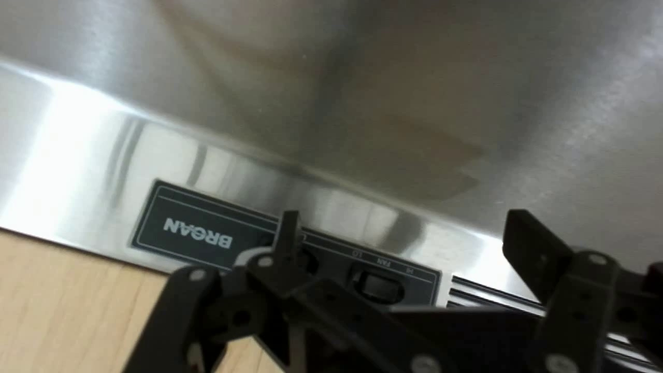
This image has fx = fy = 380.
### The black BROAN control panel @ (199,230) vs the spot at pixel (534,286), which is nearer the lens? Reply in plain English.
The spot at pixel (534,286) is closest.

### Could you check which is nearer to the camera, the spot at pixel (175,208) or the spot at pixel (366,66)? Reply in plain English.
The spot at pixel (366,66) sits closer.

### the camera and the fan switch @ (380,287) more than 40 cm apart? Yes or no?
No

